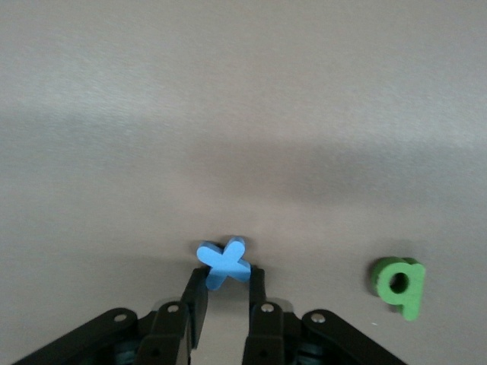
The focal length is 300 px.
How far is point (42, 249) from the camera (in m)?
0.158
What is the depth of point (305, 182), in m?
0.152
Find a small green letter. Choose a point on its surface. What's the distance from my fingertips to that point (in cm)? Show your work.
Where the fingertips would meet: at (227, 297), depth ≈ 16.4 cm
Small green letter: at (398, 277), depth ≈ 15.8 cm
Forward = object depth - fingertip depth = 15.8 - 16.4 = -0.6 cm
Right of the fingertips ≈ 9.3 cm
Down from the fingertips ≈ -1.2 cm
Distance = √(forward² + right² + down²) = √((-0.6)² + 9.3² + (-1.2)²) = 9.4 cm
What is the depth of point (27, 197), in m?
0.154
